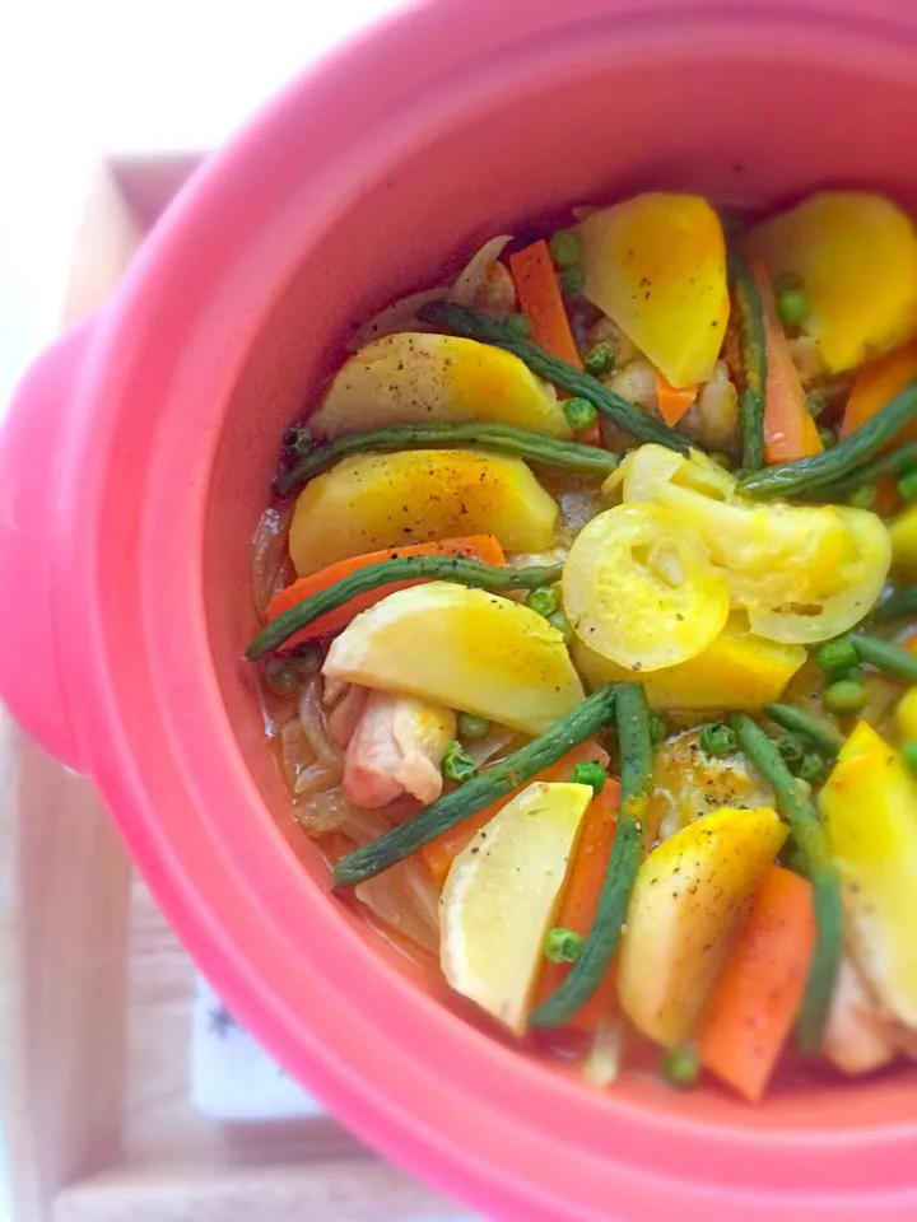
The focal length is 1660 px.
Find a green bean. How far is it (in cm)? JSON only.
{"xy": [618, 862], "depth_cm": 41.1}
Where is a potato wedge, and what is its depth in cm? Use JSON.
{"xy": [417, 505], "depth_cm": 43.3}
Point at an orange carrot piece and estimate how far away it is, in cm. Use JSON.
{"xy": [586, 903], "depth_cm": 41.8}
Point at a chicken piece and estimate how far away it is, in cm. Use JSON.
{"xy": [396, 750], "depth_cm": 41.2}
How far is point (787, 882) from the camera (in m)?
0.414
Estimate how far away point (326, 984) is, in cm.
38.1
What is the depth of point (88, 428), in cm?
38.5
